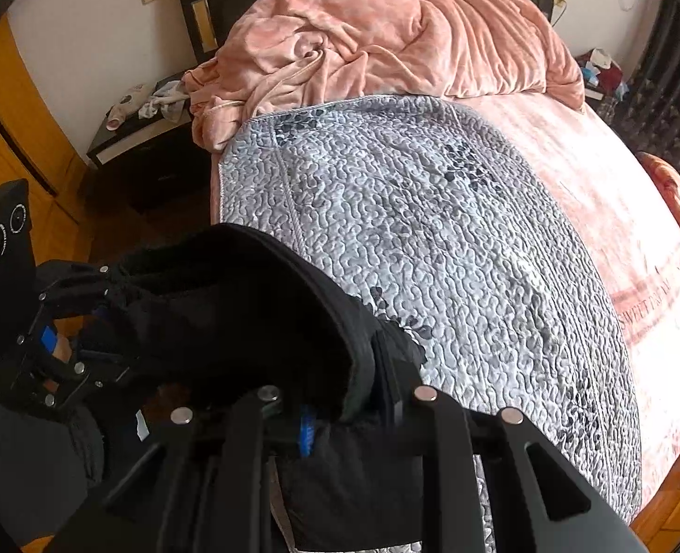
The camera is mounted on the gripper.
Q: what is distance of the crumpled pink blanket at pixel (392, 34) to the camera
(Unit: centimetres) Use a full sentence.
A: In camera coordinates, the crumpled pink blanket at pixel (392, 34) has a depth of 53.2 cm.
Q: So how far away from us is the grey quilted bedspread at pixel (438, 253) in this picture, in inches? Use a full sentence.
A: The estimated depth of the grey quilted bedspread at pixel (438, 253) from the camera is 19.6 in.
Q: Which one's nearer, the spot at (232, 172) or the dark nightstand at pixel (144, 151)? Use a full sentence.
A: The spot at (232, 172) and the dark nightstand at pixel (144, 151) differ in depth, and the closer of them is the spot at (232, 172).
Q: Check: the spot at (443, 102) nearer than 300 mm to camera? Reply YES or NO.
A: NO.
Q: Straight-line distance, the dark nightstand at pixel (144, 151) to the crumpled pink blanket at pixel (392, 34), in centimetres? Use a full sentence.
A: Measured in 3D, the distance from the dark nightstand at pixel (144, 151) to the crumpled pink blanket at pixel (392, 34) is 99.9 cm.
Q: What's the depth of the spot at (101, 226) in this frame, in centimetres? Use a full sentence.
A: From the lens, the spot at (101, 226) is about 117.7 cm away.
